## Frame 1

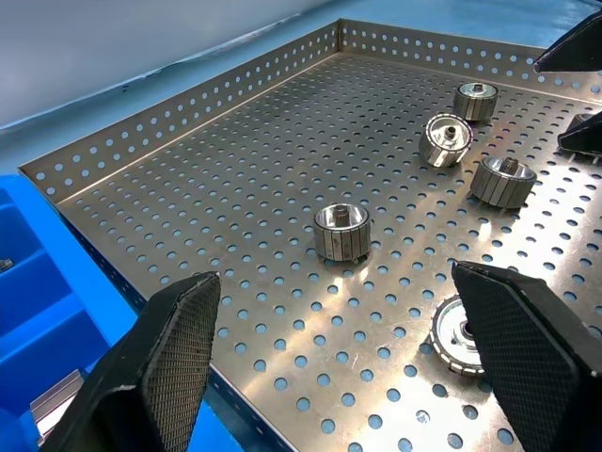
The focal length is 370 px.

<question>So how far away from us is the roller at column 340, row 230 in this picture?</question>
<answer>22.5 centimetres</answer>
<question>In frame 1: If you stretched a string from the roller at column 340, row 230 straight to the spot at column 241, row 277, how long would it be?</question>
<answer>7.2 centimetres</answer>
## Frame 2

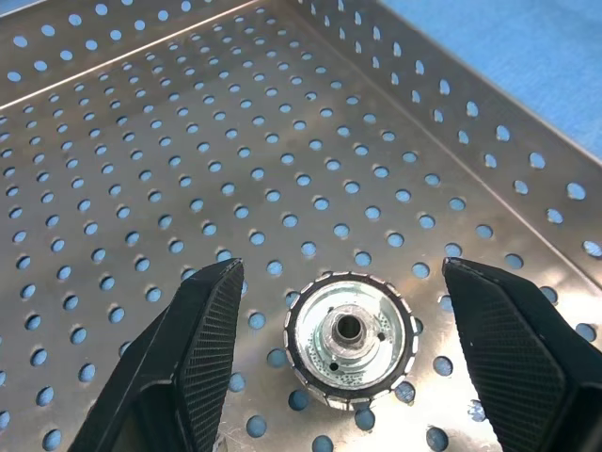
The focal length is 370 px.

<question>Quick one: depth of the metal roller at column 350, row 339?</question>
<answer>12.4 centimetres</answer>
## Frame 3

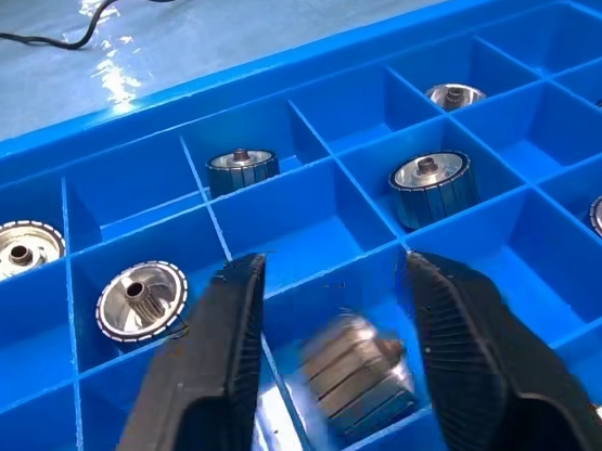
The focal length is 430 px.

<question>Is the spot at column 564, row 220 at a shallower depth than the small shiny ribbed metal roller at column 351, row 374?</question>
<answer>nope</answer>
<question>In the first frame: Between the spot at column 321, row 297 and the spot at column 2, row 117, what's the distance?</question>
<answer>41.3 centimetres</answer>
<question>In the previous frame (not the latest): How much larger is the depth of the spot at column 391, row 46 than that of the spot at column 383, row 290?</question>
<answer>6.2 centimetres</answer>
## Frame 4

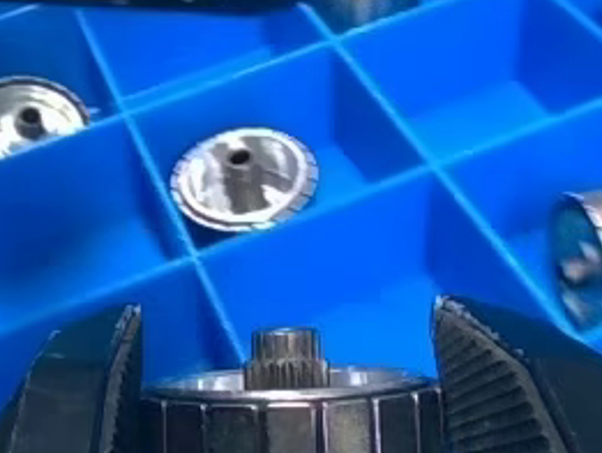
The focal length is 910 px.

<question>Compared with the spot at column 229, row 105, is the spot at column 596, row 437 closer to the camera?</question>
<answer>yep</answer>
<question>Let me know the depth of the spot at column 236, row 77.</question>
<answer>20.7 centimetres</answer>
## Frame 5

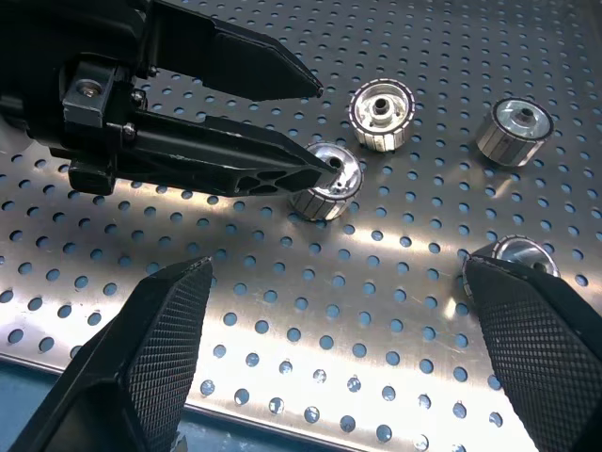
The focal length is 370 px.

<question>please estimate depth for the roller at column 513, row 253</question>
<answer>19.5 centimetres</answer>
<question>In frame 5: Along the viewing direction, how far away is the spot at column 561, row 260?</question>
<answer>22.6 centimetres</answer>
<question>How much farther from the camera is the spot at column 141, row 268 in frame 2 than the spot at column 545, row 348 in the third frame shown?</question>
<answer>11.3 centimetres</answer>
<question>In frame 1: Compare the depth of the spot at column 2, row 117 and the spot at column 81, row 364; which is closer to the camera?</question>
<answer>the spot at column 81, row 364</answer>
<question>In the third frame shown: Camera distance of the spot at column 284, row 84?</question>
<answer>18.5 centimetres</answer>
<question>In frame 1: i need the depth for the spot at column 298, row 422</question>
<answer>17.0 centimetres</answer>
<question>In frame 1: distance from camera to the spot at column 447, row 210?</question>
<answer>27.1 centimetres</answer>
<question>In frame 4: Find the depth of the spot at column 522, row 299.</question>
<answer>17.2 centimetres</answer>
